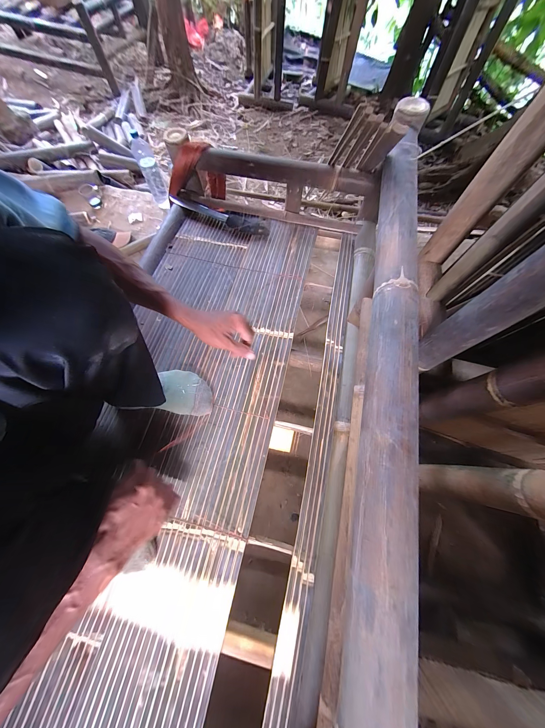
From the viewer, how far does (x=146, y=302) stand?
0.41 m

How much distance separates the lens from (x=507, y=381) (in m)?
0.39

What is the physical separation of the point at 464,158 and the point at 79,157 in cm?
261.8

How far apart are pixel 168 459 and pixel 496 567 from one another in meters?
0.98

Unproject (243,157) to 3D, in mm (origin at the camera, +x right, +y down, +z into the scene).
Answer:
(-86, -620, 719)

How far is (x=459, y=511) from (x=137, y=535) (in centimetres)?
96.9

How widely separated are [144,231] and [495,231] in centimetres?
139.6

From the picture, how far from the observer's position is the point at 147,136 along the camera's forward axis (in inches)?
70.90

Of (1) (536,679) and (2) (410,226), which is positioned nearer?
(2) (410,226)

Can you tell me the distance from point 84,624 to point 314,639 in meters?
0.40

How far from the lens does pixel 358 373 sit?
47.4 centimetres

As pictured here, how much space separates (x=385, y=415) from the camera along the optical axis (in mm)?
308

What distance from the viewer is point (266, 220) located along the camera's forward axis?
0.80 meters

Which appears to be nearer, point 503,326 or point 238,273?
point 503,326

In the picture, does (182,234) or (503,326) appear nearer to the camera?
(503,326)

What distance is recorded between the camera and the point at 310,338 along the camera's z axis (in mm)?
1022

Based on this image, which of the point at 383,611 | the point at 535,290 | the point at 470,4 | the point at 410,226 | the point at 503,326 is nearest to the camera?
the point at 383,611

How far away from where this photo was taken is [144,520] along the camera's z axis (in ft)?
1.22

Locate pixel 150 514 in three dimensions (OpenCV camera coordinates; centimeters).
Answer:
(-19.5, 24.1, 38.1)

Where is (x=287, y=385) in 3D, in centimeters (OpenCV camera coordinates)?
(6.0, 8.6, 94.9)

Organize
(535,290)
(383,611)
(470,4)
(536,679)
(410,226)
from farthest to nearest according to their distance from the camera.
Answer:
1. (470,4)
2. (536,679)
3. (410,226)
4. (535,290)
5. (383,611)

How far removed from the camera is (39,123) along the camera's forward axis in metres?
1.72

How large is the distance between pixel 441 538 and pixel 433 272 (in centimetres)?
81.3
